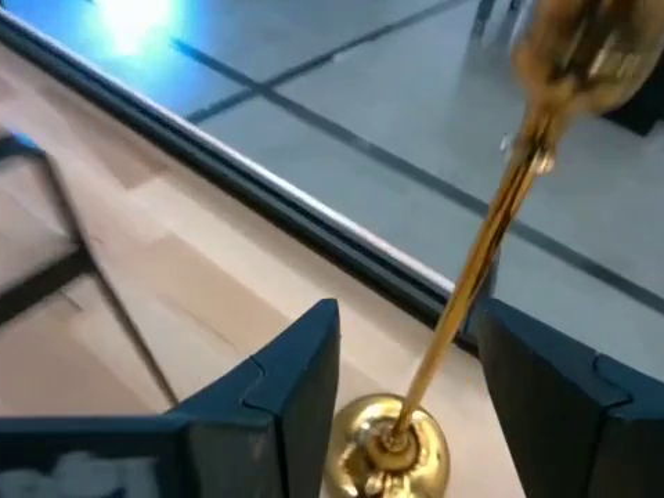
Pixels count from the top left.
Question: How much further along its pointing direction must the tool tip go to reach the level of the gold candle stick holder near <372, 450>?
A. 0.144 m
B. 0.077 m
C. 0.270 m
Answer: B. 0.077 m

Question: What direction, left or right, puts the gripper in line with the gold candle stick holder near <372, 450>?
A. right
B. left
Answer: B. left

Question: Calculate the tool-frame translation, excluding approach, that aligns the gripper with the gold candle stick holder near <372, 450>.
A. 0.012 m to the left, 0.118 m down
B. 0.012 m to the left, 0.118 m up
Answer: A. 0.012 m to the left, 0.118 m down

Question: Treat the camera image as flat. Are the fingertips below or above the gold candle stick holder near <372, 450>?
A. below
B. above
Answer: B. above

